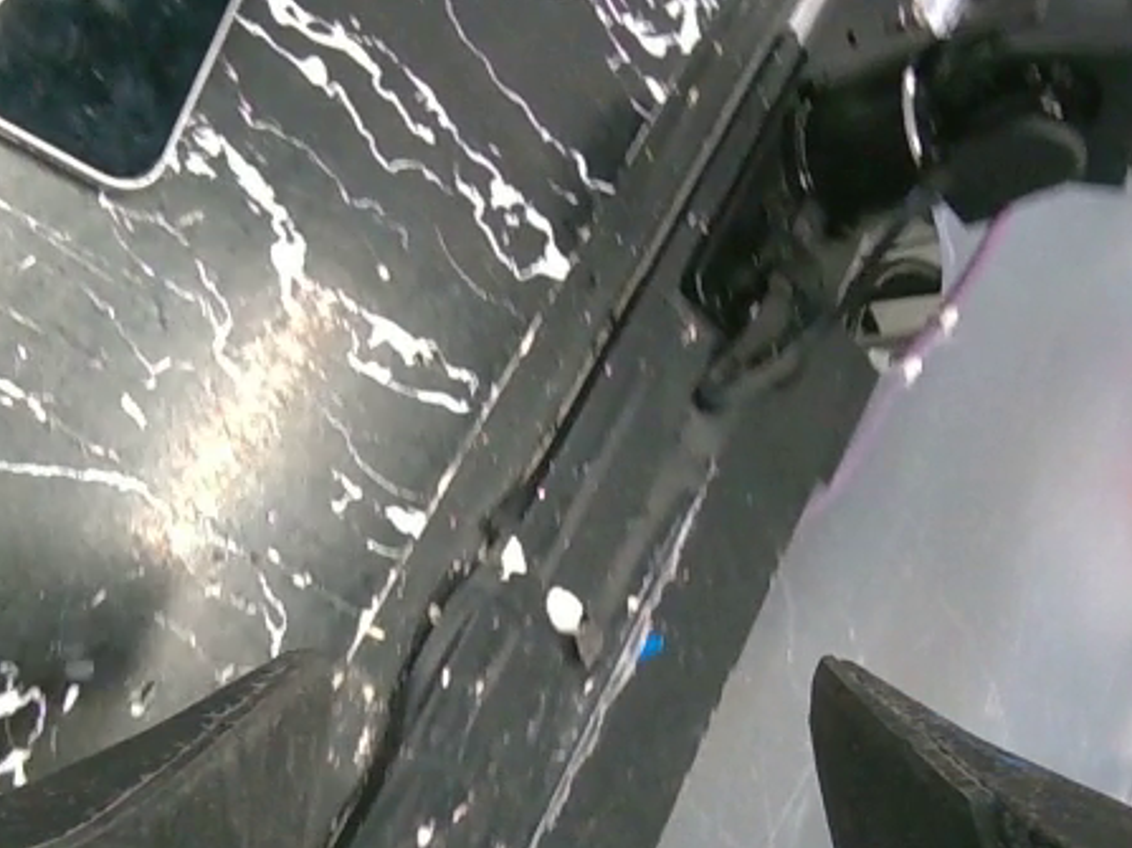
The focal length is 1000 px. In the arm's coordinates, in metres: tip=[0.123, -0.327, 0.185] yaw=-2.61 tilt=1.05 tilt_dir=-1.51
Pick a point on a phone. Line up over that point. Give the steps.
Phone: at (74, 49)
Spot straight below the gripper: (211, 623)
Offset right in the picture ≈ -0.039 m
Offset up in the picture ≈ 0.146 m
Picture right, in the arm's axes = (cos(yaw), sin(yaw)) = (cos(-2.61), sin(-2.61)) = (-0.862, -0.507)
Picture up, in the arm's axes = (-sin(yaw), cos(yaw)) = (0.507, -0.862)
Move = offset right × picture right + offset up × picture up = -0.039 × (-0.862, -0.507) + 0.146 × (0.507, -0.862) = (0.108, -0.106) m
Target = tip + move = (0.123, -0.327) + (0.108, -0.106) = (0.231, -0.433) m
Distance to move = √(0.108² + (-0.106)²) = 0.151 m
Lined up to begin with (within 0.02 m)? 0.151 ≥ 0.02, so no
